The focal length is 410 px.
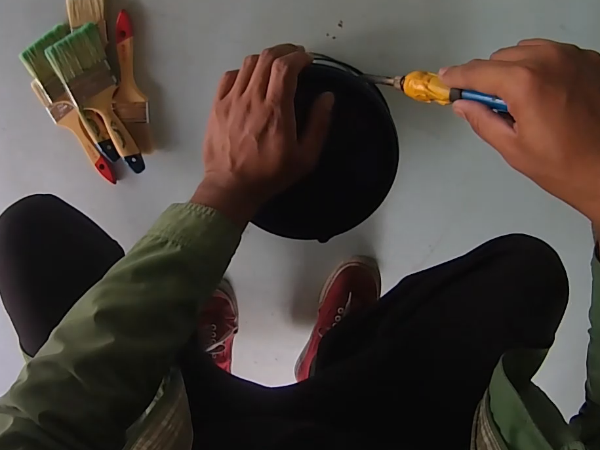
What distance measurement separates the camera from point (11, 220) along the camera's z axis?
35.5cm

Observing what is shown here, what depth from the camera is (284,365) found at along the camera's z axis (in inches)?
30.56

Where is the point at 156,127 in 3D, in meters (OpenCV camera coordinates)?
(-0.211, -0.142, 0.556)

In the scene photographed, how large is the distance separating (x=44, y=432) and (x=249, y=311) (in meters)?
0.530

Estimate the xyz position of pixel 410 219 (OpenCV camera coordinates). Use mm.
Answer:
(178, -8, 637)

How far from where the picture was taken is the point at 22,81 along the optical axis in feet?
1.744

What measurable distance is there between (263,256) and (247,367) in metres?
0.267

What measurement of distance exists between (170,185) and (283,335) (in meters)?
0.348

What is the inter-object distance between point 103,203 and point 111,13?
0.316 metres

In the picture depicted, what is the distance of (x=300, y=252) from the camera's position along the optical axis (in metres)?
0.668

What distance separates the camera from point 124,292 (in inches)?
11.21

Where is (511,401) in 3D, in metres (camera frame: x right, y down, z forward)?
(0.150, 0.126, 0.239)

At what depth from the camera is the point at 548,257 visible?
1.205 ft

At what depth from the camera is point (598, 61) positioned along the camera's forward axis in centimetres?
18.0

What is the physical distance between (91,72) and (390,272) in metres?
0.567

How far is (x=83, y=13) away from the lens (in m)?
0.462

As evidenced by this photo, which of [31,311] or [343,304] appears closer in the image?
[31,311]

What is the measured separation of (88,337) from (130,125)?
0.390 m

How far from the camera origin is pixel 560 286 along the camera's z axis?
357 mm
